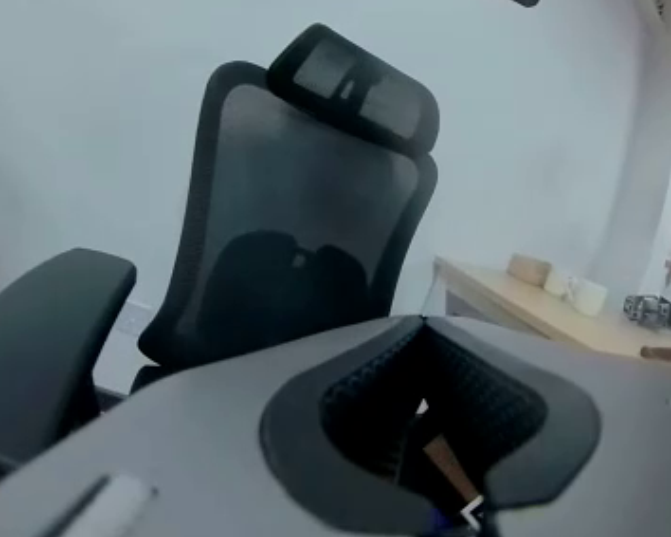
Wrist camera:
Relative to the camera, the spot at pixel (453, 348) sits at a depth of 9.4cm.
Relative to the camera, the spot at pixel (232, 152) sits at a depth of 39.3cm.
Relative to the camera, the spot at pixel (188, 279) sits at a depth of 44.9cm.
Relative to the camera, the spot at pixel (480, 372) sits at a depth of 8.0cm.
Relative to the camera, the spot at pixel (232, 179) sits at a depth of 40.8cm.
Relative to the camera, the spot at pixel (518, 384) sits at a depth of 6.6cm.
Along the camera's viewing axis, the spot at pixel (218, 198) is 41.4cm out.
